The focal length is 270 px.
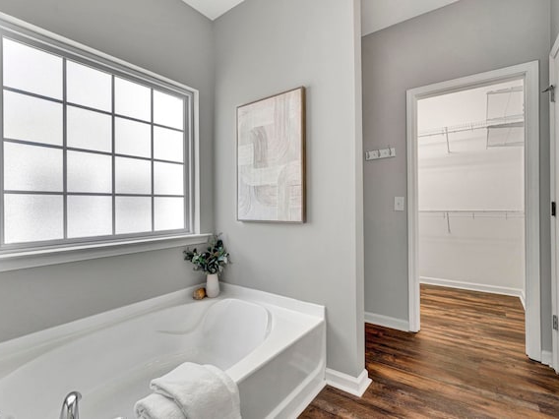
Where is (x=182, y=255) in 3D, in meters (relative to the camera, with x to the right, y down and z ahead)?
(-0.76, 0.36, 2.16)

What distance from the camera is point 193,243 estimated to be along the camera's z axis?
7.34ft

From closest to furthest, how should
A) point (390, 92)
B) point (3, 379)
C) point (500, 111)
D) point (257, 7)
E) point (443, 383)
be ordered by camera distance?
point (3, 379) → point (443, 383) → point (257, 7) → point (390, 92) → point (500, 111)

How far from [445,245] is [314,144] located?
3.05m

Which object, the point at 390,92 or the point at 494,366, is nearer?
the point at 494,366

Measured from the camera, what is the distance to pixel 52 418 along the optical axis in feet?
4.33

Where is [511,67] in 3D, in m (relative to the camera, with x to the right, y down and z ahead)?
(1.70, -1.04, 1.94)

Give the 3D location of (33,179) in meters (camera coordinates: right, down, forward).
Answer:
(-1.34, -0.16, 1.52)

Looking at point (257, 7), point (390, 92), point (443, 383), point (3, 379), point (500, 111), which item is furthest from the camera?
point (500, 111)

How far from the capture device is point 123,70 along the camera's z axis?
1.86m

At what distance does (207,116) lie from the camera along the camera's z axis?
7.73 ft

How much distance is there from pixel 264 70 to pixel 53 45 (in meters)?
1.27

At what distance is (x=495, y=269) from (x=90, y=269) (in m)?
4.26

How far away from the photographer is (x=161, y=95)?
2138 mm

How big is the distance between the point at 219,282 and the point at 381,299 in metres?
1.50

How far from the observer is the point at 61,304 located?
1539mm

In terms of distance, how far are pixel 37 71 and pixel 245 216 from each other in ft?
4.88

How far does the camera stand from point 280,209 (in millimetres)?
1927

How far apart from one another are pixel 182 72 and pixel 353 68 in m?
1.36

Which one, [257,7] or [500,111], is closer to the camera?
[257,7]

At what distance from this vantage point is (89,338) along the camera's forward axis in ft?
5.02

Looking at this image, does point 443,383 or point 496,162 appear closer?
point 443,383

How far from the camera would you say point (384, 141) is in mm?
2519
